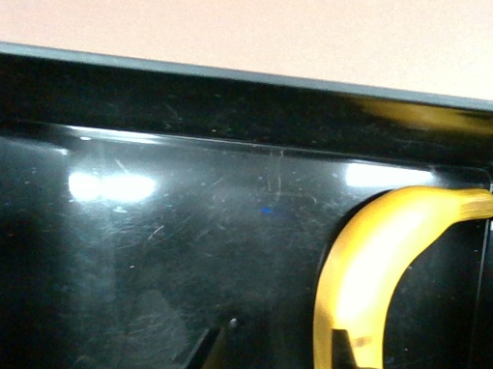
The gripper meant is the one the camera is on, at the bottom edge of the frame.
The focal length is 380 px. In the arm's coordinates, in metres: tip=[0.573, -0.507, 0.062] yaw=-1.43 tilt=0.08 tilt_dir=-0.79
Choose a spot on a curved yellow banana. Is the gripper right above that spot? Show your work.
Curved yellow banana: pixel (394, 228)
Going straight down, the gripper lands at: (276, 318)
Offset right in the picture ~ 0.062 m
Offset up in the picture ~ 0.056 m
Picture right, in the arm's axes = (cos(yaw), sin(yaw)) = (cos(-1.43), sin(-1.43)) = (0.140, -0.990)
Picture up, in the arm's axes = (-sin(yaw), cos(yaw)) = (0.990, 0.140)
Move = offset right * picture right + offset up * picture up = 0.062 * (0.140, -0.990) + 0.056 * (0.990, 0.140) = (0.064, -0.054) m
Goal = tip + move = (0.573, -0.507) + (0.064, -0.054) = (0.637, -0.561) m
Length of the move = sqrt(0.064**2 + (-0.054)**2) = 0.084 m
Lined up (within 0.02 m)? 0.084 >= 0.02, so no
